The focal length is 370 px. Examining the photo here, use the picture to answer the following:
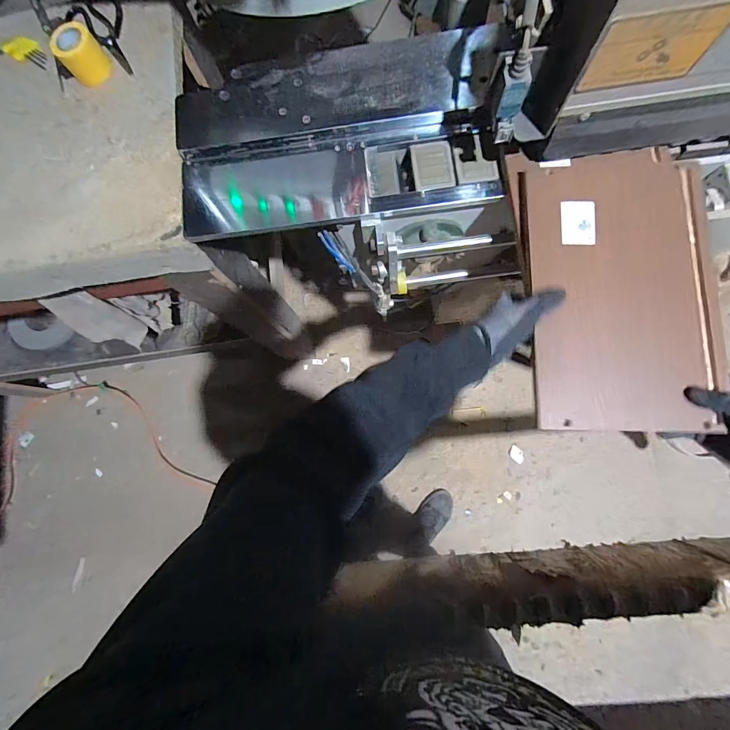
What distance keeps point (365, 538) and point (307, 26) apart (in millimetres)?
2044

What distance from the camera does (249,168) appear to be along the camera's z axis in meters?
0.903

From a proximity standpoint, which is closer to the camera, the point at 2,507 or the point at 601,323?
the point at 601,323

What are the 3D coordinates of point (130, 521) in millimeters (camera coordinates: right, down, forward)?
(-938, 625, 1485)

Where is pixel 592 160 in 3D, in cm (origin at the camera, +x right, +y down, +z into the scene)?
(30.8, -27.7, 50.2)

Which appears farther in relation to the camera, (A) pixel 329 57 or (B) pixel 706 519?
(B) pixel 706 519

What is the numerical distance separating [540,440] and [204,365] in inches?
52.53

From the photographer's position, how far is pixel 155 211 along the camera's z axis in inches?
22.56

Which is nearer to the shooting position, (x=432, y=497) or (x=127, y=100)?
(x=127, y=100)

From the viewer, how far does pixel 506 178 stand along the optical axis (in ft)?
1.721

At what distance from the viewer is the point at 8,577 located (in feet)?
4.418

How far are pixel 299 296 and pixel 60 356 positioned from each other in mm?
828

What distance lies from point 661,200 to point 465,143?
267 millimetres

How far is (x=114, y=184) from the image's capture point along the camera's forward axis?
22.79 inches

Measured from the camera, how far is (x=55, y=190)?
1.909ft

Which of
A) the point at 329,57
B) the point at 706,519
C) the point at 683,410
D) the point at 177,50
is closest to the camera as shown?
the point at 683,410

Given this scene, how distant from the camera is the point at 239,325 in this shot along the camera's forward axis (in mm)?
1047

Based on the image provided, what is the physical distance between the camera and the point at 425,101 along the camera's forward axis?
54.3 cm

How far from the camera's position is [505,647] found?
4.394 feet

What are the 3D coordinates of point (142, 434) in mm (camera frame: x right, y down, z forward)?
(-900, 281, 1500)

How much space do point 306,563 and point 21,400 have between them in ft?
5.808

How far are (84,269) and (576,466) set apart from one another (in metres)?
1.513

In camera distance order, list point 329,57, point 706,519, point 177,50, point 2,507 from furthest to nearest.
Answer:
point 2,507 > point 706,519 > point 177,50 > point 329,57
